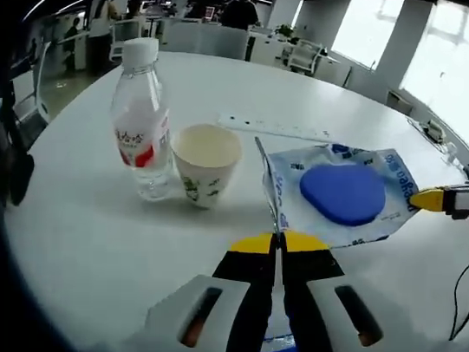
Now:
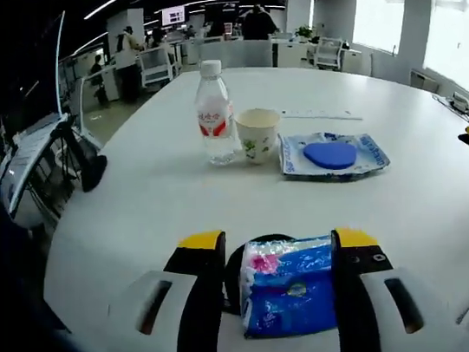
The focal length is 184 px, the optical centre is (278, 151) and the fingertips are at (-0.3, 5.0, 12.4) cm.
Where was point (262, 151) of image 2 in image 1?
[208, 195]
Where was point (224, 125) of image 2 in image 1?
[151, 152]
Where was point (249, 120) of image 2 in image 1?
[191, 150]
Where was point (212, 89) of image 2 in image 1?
[140, 89]
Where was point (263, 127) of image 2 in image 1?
[211, 167]
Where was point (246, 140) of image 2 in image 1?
[185, 177]
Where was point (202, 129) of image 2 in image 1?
[121, 153]
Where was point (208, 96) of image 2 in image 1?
[134, 99]
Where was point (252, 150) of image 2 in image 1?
[194, 192]
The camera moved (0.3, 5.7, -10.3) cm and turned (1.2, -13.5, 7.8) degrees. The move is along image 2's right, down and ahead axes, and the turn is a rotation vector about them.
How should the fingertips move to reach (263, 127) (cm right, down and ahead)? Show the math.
In image 1: (211, 167)
Lens distortion: small
With the camera's turn undone = (211, 167) rotated by (-1.2, 13.5, -7.8) degrees = (260, 176)
Disparity in y = 176 − 127 = 49 px
Pixels from centre = 176 − 151 = 25 px
Depth = (focal length × move down − pixels from centre × move ahead) ÷ disparity = (184 × 5.7 − 25 × (-10.3)) ÷ 49 = (1048.8 − (-257.5)) ÷ 49 = 1306.3 ÷ 49 = 26.7 cm
Right of the camera = (x − centre x) × depth ÷ focal length = (263 − 278) × 26.7 ÷ 184 = -2.2 cm
Down from the camera = (y − centre y) × depth ÷ focal length = (127 − 151) × 26.7 ÷ 184 = -3.5 cm
From the fingertips = (right, down, depth) − fingertips = (-2.2, -3.5, 26.7) − (-0.3, 5.0, 12.4) = (-1.9, -8.5, 14.3) cm
Between the fingers? no
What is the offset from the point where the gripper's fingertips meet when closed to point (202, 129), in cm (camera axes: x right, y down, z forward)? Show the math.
In image 1: (121, 153)
Lens distortion: too large to triangulate
Depth by eye ≈ 26.5 cm
Right of the camera ≈ -11.7 cm
Down from the camera ≈ -3.4 cm
From the fingertips = (right, down, depth) − fingertips = (-11.7, -3.4, 26.5) − (-0.3, 5.0, 12.4) = (-11.4, -8.4, 14.1) cm
Between the fingers? no
